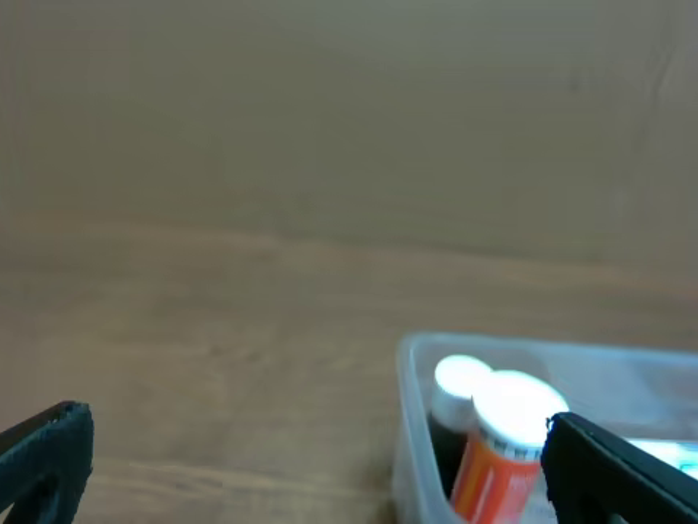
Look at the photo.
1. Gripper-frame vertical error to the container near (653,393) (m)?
0.127 meters down
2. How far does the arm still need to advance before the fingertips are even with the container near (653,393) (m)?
Approx. 0.153 meters
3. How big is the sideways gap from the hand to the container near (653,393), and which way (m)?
0.207 meters right
